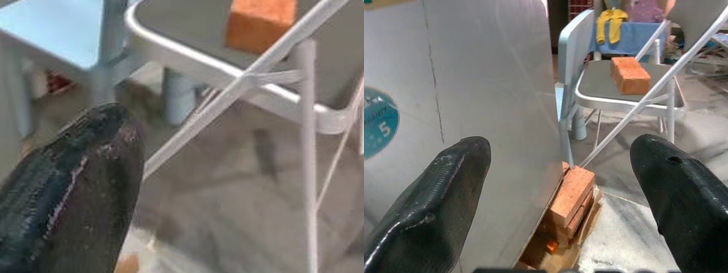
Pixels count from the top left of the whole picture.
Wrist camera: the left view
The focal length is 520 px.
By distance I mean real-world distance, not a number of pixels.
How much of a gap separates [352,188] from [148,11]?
621 millimetres

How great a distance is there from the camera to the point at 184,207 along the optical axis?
107.3 centimetres

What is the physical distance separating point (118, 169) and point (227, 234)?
96.6 cm

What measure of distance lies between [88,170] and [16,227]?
0.014 meters

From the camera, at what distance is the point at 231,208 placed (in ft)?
3.522

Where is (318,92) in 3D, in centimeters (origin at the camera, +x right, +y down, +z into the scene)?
(19.7, -6.4, 71.9)

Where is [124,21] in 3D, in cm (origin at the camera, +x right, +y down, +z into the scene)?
(-9.4, -19.6, 88.6)

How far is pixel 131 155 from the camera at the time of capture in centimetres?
9.5

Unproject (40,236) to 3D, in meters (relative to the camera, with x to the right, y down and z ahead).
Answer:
(-0.017, 0.012, 0.068)

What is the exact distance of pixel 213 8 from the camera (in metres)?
0.846

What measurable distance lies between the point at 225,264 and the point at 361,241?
0.946 feet

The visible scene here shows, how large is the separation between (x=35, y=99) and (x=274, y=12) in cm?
70.8

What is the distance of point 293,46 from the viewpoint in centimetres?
63.1

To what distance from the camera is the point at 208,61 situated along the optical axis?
0.743 metres

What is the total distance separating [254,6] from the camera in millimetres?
745

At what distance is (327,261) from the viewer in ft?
3.245

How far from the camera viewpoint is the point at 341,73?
757 mm

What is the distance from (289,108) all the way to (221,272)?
0.390 metres
